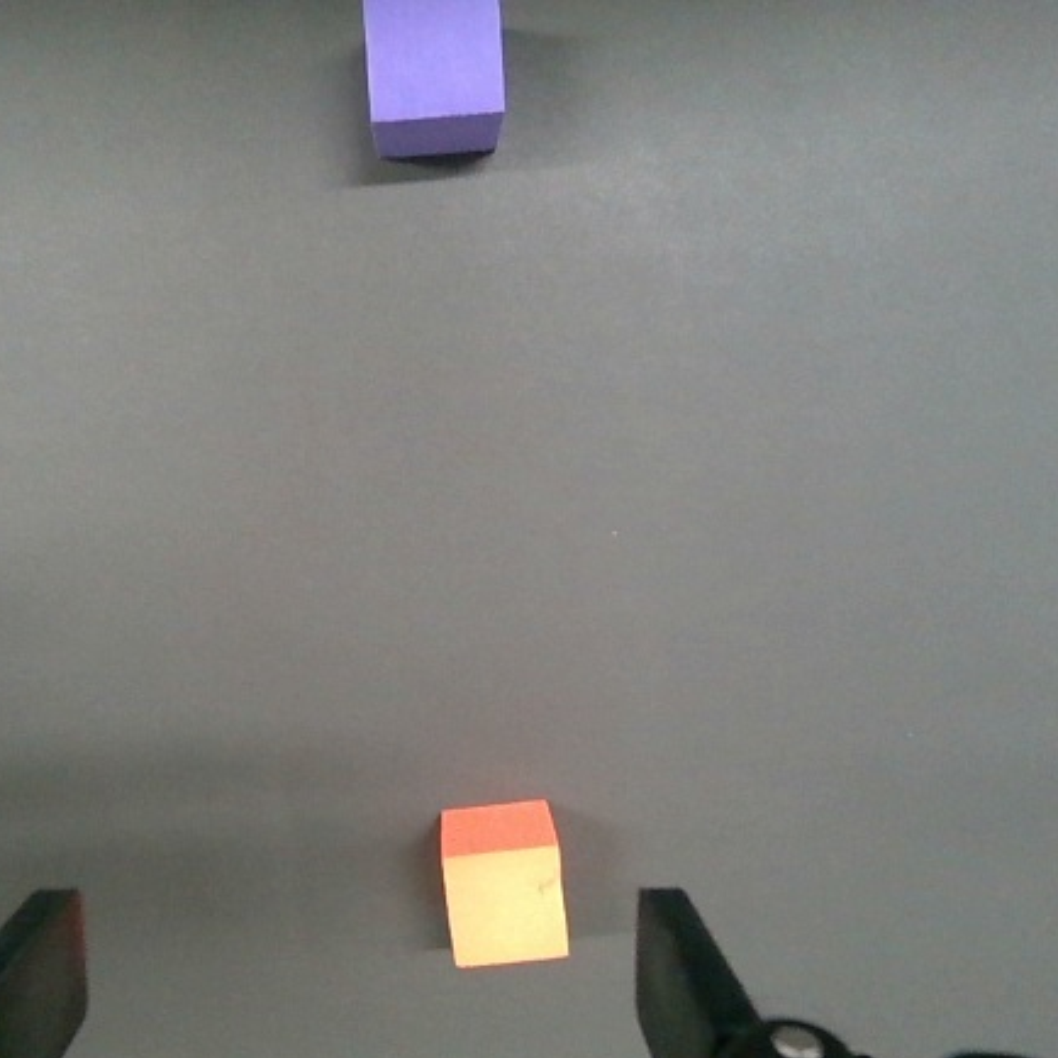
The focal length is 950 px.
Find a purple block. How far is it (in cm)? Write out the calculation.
Location: (432, 49)
Opposite edges: (370, 80), (504, 72)
Apparent span = √((504 − 370)² + (80 − 72)²) = 134 px
Physical span ≈ 6.0 cm
Distance = focal length × physical span ÷ apparent span = 950 × 6.0 ÷ 134 = 42.5 cm
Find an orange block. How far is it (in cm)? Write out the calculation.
Location: (498, 847)
Opposite edges: (494, 804), (512, 962)
Apparent span = √((512 − 494)² + (962 − 804)²) = 159 px
Physical span ≈ 8.3 cm
Distance = focal length × physical span ÷ apparent span = 950 × 8.3 ÷ 159 = 49.6 cm
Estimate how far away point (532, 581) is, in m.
0.519
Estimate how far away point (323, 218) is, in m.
0.491
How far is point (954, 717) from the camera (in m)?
0.523
